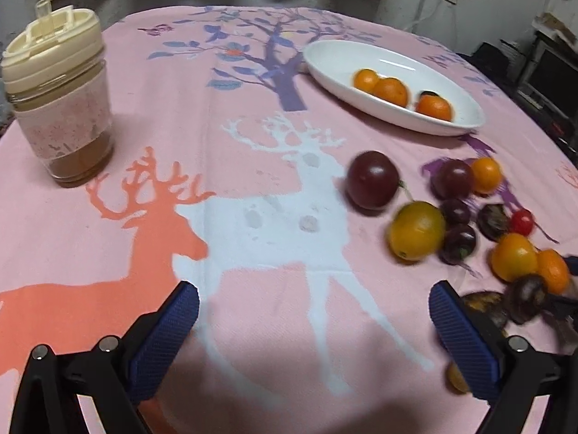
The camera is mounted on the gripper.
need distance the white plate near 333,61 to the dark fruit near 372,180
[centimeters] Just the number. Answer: 26.7
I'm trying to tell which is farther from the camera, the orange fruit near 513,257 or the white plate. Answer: white plate
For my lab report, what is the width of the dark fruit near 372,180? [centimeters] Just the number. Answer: 3.6
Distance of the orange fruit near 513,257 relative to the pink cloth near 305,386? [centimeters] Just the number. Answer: 16.7
